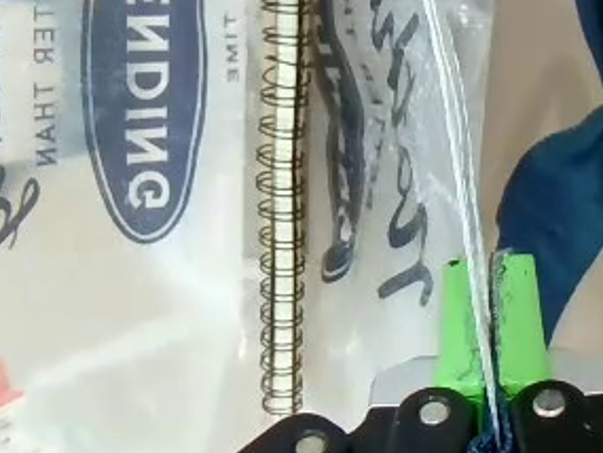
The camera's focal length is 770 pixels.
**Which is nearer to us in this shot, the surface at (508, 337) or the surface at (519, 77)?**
The surface at (508, 337).

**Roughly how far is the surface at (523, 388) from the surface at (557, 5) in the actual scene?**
0.224 m.

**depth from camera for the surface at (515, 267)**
0.131 m.

